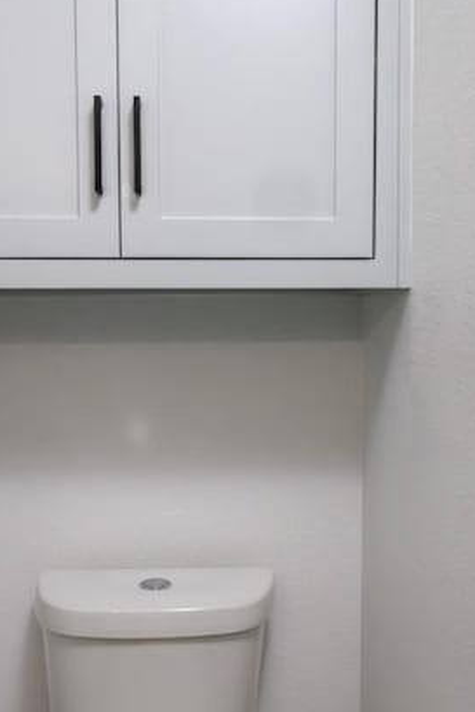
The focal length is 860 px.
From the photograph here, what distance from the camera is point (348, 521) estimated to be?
1627 mm

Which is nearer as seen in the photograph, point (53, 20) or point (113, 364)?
point (53, 20)

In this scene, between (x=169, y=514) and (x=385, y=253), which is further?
(x=169, y=514)

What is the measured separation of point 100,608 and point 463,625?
1.96 feet

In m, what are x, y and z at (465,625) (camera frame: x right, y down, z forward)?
(0.28, 0.33, 1.04)

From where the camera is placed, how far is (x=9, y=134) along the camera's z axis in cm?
128

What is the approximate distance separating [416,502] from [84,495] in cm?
65

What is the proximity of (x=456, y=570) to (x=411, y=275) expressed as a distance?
45cm

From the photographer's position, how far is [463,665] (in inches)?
41.2

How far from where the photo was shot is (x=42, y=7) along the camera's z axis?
50.1 inches

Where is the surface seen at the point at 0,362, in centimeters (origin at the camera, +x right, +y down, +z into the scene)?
(-43, 1, 158)

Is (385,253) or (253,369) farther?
(253,369)

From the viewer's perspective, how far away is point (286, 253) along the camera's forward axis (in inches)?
52.3

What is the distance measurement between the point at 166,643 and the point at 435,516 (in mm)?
502

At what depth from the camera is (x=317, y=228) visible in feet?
4.35

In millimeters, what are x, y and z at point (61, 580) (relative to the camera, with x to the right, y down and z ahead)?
(-300, 385, 1463)

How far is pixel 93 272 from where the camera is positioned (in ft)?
4.28

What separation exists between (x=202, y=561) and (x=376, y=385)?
1.53 ft

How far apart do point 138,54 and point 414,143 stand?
1.42 feet

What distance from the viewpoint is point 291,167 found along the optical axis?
1.32 m

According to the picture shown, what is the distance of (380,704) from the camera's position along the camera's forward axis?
1481 mm
